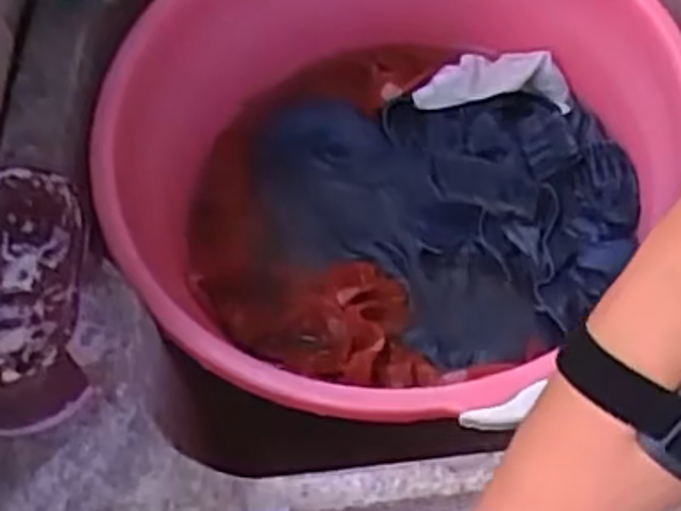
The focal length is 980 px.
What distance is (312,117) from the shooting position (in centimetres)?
83.8

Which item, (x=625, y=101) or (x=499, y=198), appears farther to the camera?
(x=625, y=101)

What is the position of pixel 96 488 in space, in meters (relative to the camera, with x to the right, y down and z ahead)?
(-0.139, 0.135, 0.584)

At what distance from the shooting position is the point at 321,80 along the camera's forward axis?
90.3 cm

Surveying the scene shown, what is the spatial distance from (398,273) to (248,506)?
25.7 cm

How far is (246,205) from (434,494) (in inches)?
13.82

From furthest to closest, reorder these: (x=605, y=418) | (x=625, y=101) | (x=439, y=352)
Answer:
(x=625, y=101) > (x=439, y=352) > (x=605, y=418)

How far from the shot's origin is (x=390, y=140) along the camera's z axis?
84.1 cm

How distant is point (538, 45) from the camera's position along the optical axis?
35.51 inches

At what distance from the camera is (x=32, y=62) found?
75.4 centimetres

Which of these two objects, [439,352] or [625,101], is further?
[625,101]

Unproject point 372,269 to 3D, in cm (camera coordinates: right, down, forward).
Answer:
(2.6, 1.1, 77.0)

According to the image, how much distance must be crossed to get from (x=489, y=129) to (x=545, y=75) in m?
0.076

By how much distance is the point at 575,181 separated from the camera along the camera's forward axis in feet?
2.580

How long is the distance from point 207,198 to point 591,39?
0.364 meters

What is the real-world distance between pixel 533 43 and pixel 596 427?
596mm

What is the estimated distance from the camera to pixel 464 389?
612mm

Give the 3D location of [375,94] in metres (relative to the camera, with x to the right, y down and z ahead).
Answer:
(0.033, -0.141, 0.883)

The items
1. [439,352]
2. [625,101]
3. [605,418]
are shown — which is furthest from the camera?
[625,101]

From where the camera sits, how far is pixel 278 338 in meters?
0.743

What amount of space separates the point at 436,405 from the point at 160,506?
17.4 centimetres

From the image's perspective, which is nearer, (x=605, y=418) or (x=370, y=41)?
(x=605, y=418)

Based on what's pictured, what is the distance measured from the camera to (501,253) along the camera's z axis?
764mm
